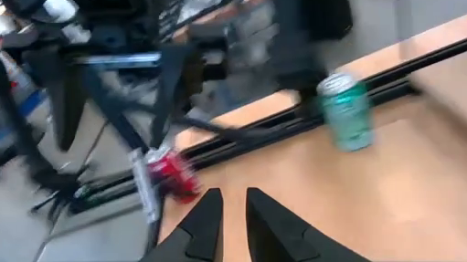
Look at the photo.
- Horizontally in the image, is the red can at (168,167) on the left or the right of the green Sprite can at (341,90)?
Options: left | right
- left
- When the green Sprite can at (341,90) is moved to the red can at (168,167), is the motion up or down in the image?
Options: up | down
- down
